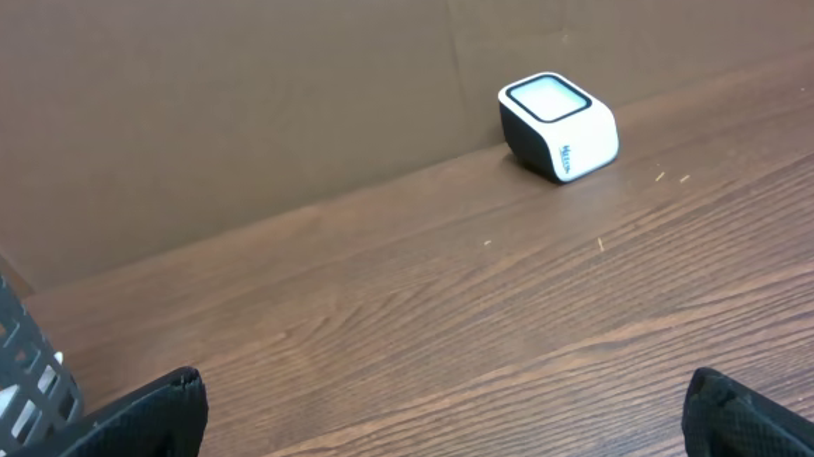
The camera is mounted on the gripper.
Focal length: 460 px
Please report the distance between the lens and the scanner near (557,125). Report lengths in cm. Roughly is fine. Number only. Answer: 48
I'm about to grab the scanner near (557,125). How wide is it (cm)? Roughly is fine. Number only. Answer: 11
